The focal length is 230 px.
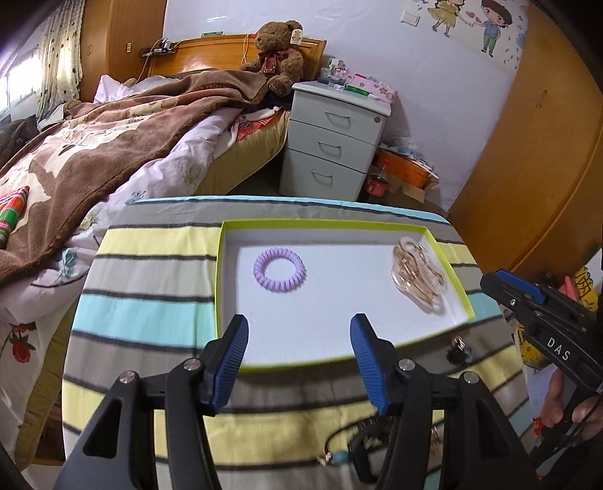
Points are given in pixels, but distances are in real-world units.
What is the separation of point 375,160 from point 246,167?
25.63 inches

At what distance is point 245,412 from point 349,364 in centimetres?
10.1

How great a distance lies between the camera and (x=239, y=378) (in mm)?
170

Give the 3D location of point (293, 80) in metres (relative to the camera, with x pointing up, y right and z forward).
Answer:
(0.802, -0.023, 0.816)

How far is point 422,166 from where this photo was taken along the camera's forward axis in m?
1.045

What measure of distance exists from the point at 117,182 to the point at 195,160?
202 millimetres

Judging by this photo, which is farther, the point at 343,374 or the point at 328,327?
the point at 328,327

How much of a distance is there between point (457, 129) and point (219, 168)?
4.160 feet

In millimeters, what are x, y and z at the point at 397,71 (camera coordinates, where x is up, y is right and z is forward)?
(1014, 535, 854)

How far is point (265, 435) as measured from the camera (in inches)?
5.61

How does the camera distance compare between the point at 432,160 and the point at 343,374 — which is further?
the point at 432,160

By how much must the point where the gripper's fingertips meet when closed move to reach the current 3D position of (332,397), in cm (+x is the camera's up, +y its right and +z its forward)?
(-8.3, 3.0, 4.1)

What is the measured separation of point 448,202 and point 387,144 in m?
0.578

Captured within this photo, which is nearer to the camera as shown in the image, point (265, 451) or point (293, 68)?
point (265, 451)

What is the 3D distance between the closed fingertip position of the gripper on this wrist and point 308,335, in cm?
8.1

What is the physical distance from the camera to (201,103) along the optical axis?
0.613 metres

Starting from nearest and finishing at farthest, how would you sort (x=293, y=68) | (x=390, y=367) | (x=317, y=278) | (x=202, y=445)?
(x=202, y=445), (x=390, y=367), (x=317, y=278), (x=293, y=68)

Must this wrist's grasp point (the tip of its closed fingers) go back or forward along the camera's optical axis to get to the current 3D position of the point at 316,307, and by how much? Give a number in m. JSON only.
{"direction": "forward", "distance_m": 0.093}

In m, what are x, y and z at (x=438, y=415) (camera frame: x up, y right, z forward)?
(-0.160, 0.144, 0.165)

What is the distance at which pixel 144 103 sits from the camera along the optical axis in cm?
73.0

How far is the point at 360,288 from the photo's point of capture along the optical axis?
24.8cm

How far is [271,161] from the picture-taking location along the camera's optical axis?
45.56 inches

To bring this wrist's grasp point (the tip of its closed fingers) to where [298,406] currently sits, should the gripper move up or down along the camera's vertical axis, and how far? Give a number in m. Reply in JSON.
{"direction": "down", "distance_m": 0.086}

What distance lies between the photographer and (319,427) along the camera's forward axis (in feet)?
0.503

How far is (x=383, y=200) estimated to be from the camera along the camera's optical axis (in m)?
1.181

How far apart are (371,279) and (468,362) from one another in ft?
0.554

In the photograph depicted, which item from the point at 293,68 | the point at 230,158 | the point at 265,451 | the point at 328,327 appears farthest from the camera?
the point at 293,68
